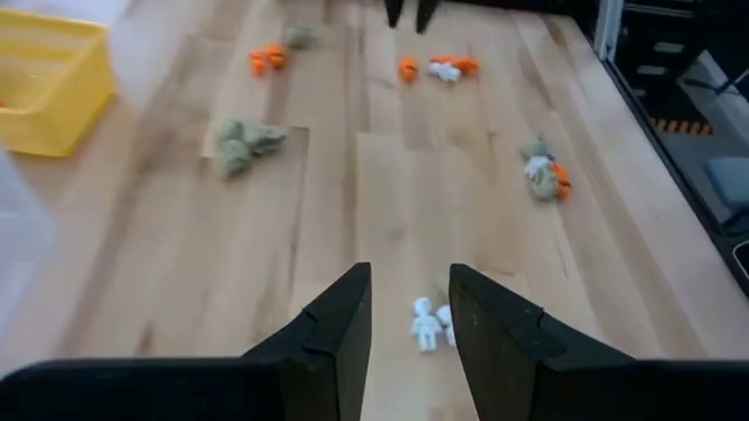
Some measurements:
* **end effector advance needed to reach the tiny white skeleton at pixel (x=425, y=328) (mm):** 110
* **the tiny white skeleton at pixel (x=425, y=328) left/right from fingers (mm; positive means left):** -20
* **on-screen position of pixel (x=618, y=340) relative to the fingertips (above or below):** below
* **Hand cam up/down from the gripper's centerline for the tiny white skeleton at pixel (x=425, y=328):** down
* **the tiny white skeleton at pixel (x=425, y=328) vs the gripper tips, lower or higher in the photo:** lower
